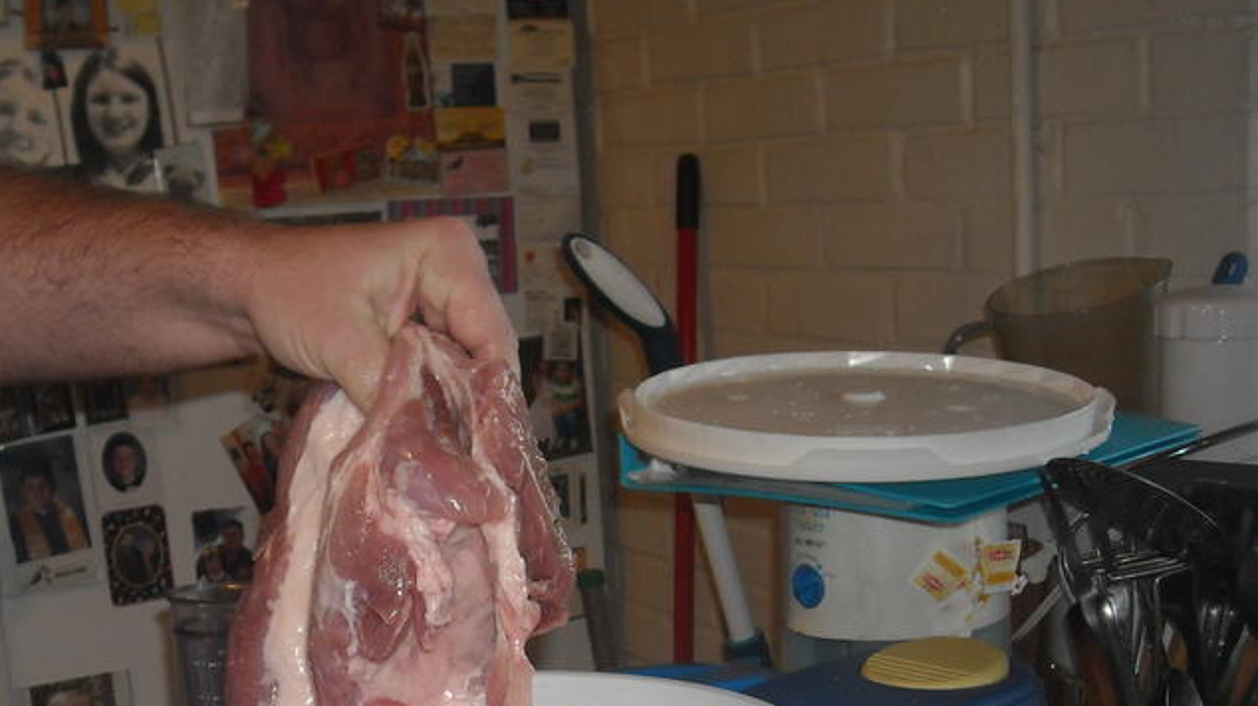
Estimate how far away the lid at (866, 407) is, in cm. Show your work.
Edges: (619, 416), (1114, 416)
Actual size ≈ 33.7 cm
Size in pixels = 1114 − 619 = 495 px
Focal length ≈ 1810 px
Depth = focal length × actual size / size in pixels = 1810 × 33.7 / 495 = 123.2 cm
